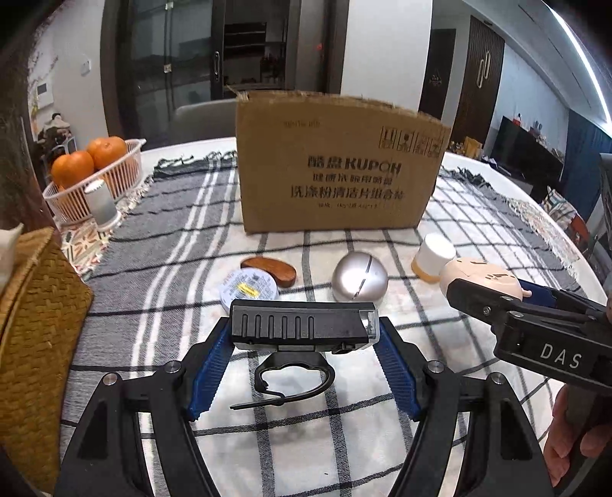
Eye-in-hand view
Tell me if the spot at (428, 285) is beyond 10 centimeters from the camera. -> Yes.
